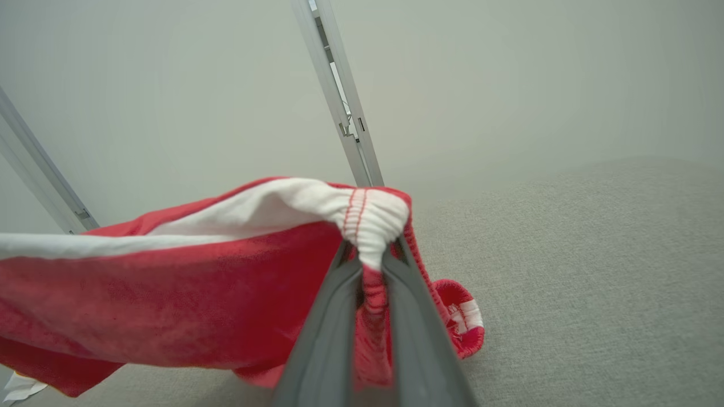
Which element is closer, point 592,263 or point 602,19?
point 592,263

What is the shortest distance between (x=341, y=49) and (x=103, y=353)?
67.6 centimetres

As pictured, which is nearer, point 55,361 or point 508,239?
point 55,361

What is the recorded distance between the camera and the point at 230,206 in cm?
10.2

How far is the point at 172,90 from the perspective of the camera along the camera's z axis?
2.439ft

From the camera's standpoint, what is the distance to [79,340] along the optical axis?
16.6 cm

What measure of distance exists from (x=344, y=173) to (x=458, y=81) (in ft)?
1.204

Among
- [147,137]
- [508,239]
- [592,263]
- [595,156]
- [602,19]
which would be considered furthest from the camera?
[147,137]

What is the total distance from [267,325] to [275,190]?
0.288ft

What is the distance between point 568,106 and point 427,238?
1.835ft

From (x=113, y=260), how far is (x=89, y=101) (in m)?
1.003

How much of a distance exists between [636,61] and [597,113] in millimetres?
128

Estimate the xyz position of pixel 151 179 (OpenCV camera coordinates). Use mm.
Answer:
(-666, -76, 874)

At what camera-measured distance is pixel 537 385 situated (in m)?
0.189

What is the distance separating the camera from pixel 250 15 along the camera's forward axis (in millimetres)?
646

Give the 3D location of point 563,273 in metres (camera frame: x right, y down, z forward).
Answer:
(0.189, 0.066, 0.260)

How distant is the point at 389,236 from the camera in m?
0.086

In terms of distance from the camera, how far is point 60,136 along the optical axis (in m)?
0.842

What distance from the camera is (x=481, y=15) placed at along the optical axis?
0.595m

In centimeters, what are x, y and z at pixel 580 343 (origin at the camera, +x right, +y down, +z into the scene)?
(16.2, 10.4, 20.2)

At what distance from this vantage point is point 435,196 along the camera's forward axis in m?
0.781

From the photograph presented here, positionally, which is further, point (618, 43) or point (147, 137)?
point (147, 137)

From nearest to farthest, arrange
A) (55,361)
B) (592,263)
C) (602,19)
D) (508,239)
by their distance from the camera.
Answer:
(55,361)
(592,263)
(508,239)
(602,19)
